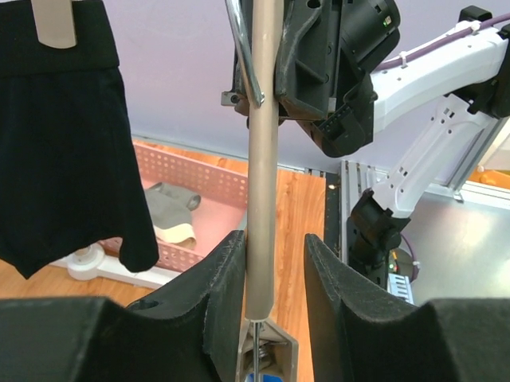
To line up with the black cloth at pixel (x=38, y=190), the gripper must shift left.
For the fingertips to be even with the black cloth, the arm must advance 0.09 m.
